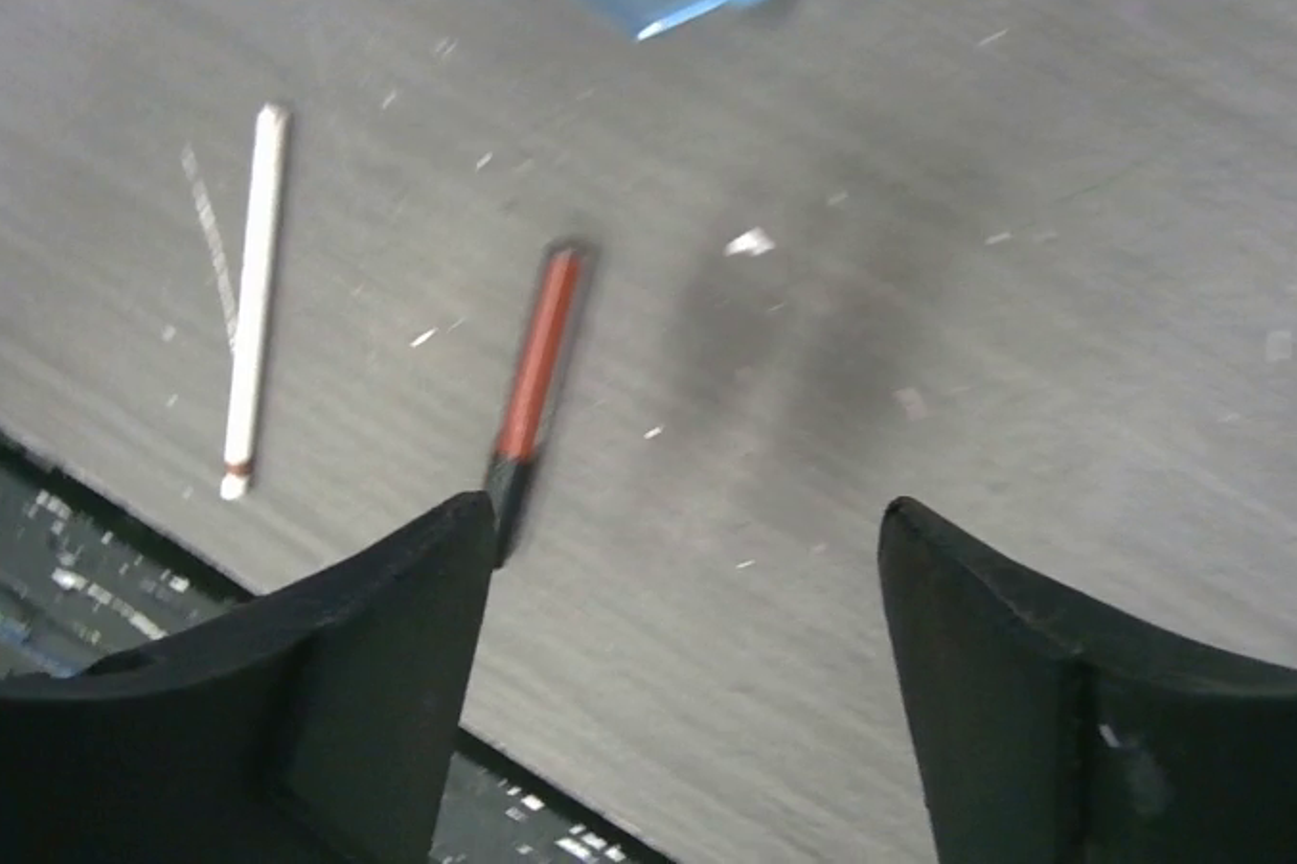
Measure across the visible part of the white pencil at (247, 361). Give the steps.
Actual size ≈ 12.9 cm
Edges: (234, 499), (273, 105)
Size in pixels = √((273 - 234)² + (499 - 105)²) = 396 px
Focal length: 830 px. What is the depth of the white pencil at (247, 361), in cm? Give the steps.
Depth = focal length · actual size / size in pixels = 830 · 12.9 / 396 = 27.0 cm
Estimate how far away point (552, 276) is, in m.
0.241
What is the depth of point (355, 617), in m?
0.091
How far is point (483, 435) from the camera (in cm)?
26.2
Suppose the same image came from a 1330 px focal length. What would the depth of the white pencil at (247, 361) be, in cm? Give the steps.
Depth = focal length · actual size / size in pixels = 1330 · 12.9 / 396 = 43.3 cm
